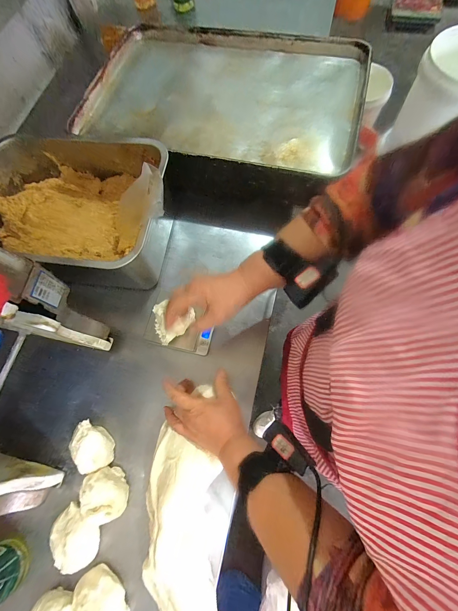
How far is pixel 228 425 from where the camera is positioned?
37.9 cm

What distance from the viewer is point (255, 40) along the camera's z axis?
639 mm

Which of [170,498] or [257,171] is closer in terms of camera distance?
[170,498]

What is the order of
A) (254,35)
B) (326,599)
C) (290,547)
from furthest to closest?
(254,35) → (290,547) → (326,599)

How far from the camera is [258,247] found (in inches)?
22.03

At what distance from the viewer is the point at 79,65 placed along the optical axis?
890 mm

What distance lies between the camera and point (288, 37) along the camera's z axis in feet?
2.061

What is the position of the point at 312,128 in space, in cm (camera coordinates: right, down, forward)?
(17.5, -37.1, 56.1)

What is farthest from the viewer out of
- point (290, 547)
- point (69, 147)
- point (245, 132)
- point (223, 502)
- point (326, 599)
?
point (245, 132)

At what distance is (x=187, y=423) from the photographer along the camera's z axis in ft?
1.314

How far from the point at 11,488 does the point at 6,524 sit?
5.06 inches

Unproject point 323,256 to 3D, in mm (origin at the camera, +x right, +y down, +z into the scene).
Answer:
(124, -64, 351)

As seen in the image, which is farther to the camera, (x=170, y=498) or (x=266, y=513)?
(x=170, y=498)

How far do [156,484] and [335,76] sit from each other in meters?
0.900

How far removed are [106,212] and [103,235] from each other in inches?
2.01

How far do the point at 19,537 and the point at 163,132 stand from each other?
2.544 ft

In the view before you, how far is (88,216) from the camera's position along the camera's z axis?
0.536 m

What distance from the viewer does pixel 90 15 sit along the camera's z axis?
37.71 inches

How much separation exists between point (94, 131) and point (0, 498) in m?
0.696

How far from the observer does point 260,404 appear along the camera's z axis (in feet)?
4.032

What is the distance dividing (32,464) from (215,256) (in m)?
0.478

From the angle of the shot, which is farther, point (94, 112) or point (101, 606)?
point (94, 112)

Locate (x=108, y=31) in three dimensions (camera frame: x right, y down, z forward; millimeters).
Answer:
(-340, -771, 751)
